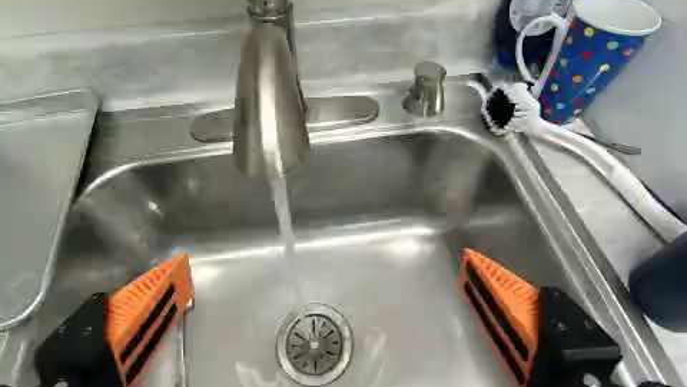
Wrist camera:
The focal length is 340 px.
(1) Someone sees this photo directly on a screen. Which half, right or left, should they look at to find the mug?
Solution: right
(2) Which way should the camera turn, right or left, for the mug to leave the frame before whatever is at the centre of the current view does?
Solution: left
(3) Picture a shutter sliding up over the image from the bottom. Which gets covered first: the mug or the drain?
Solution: the drain
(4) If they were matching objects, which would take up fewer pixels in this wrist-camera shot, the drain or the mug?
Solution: the drain
